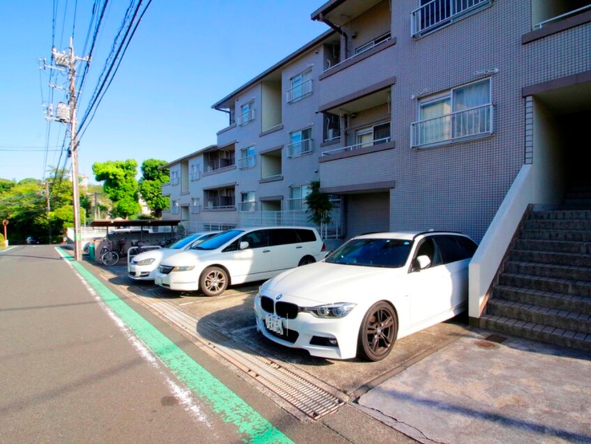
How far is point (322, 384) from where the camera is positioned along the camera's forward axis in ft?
12.1

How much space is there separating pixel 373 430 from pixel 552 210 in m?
7.08

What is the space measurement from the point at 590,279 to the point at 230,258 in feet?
21.7

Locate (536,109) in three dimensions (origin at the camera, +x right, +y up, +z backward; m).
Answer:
(5.02, 2.35, -7.31)

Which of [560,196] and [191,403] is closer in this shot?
[191,403]

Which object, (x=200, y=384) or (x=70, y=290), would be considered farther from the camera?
(x=70, y=290)

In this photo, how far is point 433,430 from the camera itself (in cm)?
285

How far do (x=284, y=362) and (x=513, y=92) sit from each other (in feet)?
24.0

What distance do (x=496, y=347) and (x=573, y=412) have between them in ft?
4.79

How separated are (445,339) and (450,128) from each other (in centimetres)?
573

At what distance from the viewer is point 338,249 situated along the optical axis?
19.7ft

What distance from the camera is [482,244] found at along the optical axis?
224 inches

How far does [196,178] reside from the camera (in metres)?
29.3

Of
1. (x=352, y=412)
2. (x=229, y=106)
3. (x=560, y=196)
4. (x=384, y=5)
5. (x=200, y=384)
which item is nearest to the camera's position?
(x=352, y=412)

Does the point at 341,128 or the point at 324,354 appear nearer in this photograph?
the point at 324,354

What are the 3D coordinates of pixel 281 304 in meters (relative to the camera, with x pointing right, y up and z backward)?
(-0.17, -1.01, -4.31)

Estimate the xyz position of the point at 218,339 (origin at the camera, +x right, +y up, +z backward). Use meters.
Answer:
(-1.12, -1.71, -5.11)

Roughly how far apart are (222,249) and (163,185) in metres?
32.6

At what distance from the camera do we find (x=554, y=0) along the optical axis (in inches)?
313

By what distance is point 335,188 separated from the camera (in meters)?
11.7

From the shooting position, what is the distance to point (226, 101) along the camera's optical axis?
922 inches

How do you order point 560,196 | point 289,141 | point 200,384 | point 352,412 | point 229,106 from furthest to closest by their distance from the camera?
point 229,106 > point 289,141 > point 560,196 > point 200,384 > point 352,412

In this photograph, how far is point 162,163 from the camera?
1944 inches
